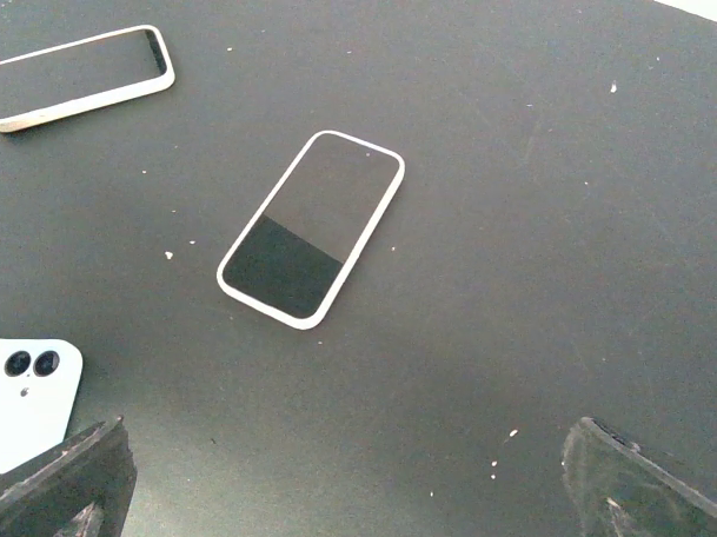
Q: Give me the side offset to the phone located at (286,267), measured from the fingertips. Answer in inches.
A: About 1.5 inches left.
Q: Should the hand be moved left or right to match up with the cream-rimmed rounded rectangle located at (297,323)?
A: Confirmed: left.
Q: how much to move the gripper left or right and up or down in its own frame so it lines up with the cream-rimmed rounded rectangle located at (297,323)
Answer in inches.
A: Go 1.2 inches left and 2.9 inches down.
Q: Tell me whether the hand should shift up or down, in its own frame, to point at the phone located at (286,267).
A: Move the gripper down.
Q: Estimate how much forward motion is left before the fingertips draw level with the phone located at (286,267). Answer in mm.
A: Around 202 millimetres forward.
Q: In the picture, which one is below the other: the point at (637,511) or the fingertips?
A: In the picture, the point at (637,511) is below the fingertips.
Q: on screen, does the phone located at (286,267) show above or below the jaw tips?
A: The phone located at (286,267) appears above the jaw tips in the photo.
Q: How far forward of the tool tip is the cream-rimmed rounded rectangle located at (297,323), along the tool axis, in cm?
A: Still 17.2 centimetres.
